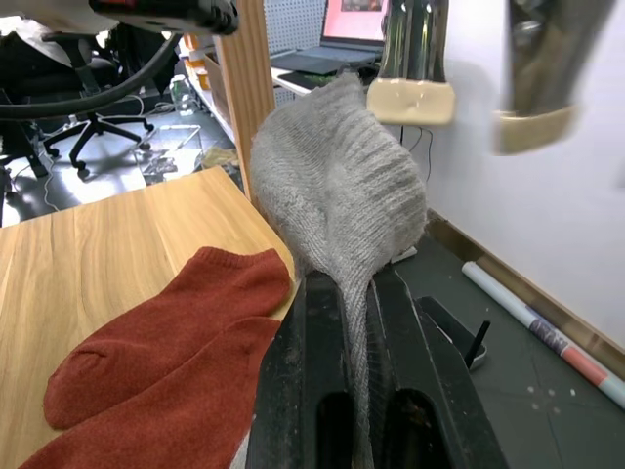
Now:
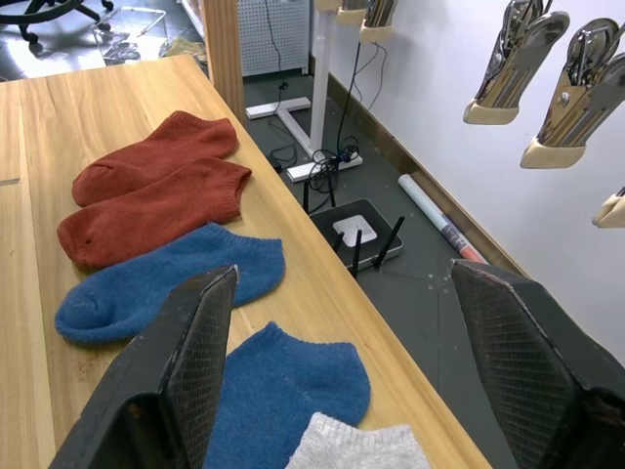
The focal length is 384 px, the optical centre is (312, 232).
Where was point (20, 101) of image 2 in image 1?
[13, 249]
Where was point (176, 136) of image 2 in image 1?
[204, 284]
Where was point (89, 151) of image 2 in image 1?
[83, 319]
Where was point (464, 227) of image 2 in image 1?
[558, 320]
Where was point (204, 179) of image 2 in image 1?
[247, 358]
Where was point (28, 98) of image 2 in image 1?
[24, 244]
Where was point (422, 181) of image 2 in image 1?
[491, 267]
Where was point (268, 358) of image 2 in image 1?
out of view
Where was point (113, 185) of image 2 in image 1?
[106, 383]
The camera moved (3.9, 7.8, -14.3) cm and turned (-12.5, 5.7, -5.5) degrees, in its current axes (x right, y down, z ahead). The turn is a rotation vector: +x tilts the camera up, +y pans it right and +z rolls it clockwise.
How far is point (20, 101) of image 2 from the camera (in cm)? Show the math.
Same point in image 1: (13, 249)
Lens distortion: small
Without the rotation = (13, 249) rotated by (12.5, -5.7, 5.5) degrees = (-58, 128)
Parallax in x = -58 - 20 = -78 px
Pixels from centre = -58 - 312 = -370 px
Depth = (focal length × move right - pixels from centre × move ahead) / parallax = (384 × 3.9 - (-370) × (-14.3)) / (-78) = (1497.6 - 5291) / (-78) = -3793.4 / (-78) = 48.6 cm
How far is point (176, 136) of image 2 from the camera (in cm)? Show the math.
Same point in image 1: (204, 284)
Lens distortion: small
Without the rotation = (204, 284) rotated by (12.5, -5.7, 5.5) degrees = (161, 187)
Parallax in y = 187 - 136 = 51 px
Pixels from centre = 187 - 232 = -45 px
Depth = (focal length × move down - pixels from centre × move ahead) / parallax = (384 × 7.8 - (-45) × (-14.3)) / 51 = (2995.2 - 643.5) / 51 = 2351.7 / 51 = 46.1 cm
